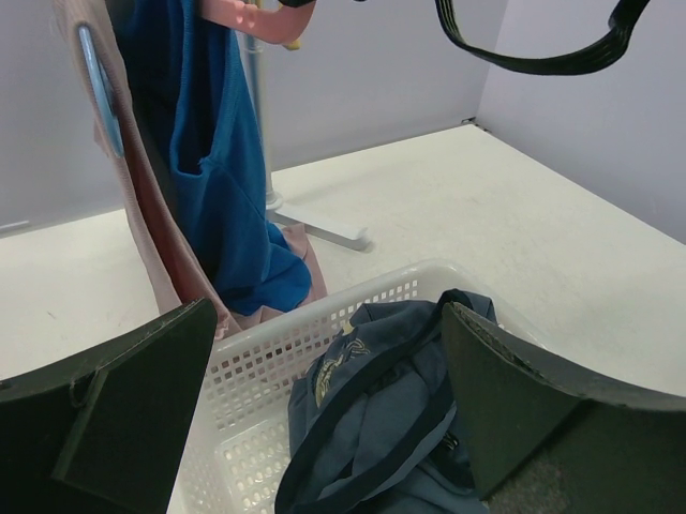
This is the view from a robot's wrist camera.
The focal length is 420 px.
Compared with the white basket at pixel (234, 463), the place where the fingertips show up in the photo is higher.
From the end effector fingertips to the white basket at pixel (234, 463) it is 0.317 m.
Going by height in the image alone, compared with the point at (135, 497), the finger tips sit higher.
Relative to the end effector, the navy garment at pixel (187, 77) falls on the left.
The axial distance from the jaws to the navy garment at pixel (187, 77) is 0.221 m.
